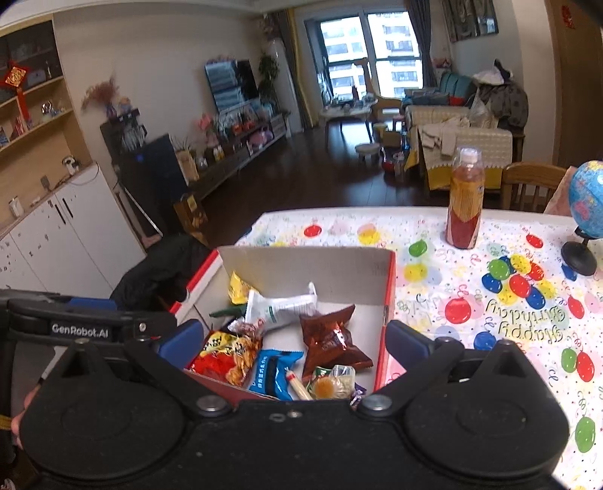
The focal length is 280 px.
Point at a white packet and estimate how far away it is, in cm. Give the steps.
Position in the image: (271, 313)
Opposite edges: (246, 312), (317, 303)
Apparent size = √((317 - 246)² + (312 - 303)²) = 72 px
Real size ≈ 10.6 cm
Distance from the camera = focal length · real size / apparent size = 280 · 10.6 / 72 = 41.2 cm
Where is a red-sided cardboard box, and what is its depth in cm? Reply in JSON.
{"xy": [346, 276], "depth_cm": 39.7}
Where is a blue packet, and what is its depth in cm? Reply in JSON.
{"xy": [273, 363], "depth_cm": 33.1}
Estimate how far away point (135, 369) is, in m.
0.071
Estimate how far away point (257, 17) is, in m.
3.388
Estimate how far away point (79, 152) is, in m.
1.482
